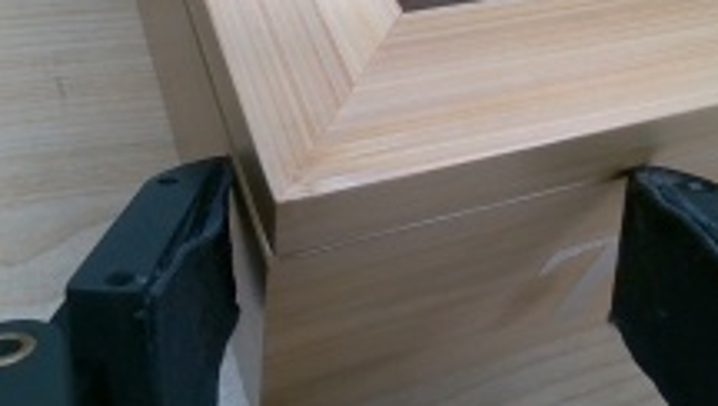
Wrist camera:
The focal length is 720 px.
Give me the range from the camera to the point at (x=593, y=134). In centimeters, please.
9 centimeters
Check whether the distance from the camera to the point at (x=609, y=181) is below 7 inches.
Yep
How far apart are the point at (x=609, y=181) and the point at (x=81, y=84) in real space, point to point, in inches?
6 inches
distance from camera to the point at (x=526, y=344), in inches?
6 inches
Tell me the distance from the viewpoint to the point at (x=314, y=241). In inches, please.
3 inches
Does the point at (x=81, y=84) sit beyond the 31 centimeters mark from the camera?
Nope
